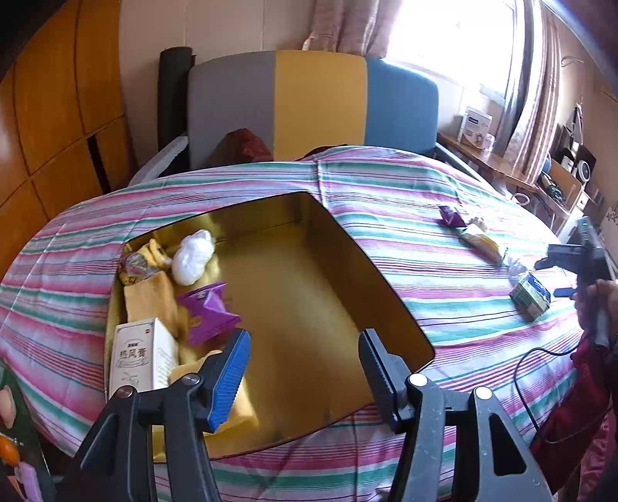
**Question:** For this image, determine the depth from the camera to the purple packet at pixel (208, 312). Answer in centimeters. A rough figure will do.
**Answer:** 21 cm from the camera.

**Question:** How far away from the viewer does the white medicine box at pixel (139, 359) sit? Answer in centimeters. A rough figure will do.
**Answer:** 15 cm, roughly.

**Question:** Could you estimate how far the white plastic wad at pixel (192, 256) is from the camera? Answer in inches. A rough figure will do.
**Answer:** 10 in from the camera.

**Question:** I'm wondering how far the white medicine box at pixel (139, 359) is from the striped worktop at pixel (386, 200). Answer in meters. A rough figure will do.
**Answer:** The distance is about 0.46 m.

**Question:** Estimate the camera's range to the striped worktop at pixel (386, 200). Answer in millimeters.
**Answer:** It's 429 mm away.

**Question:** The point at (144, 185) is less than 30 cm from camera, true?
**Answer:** Nope

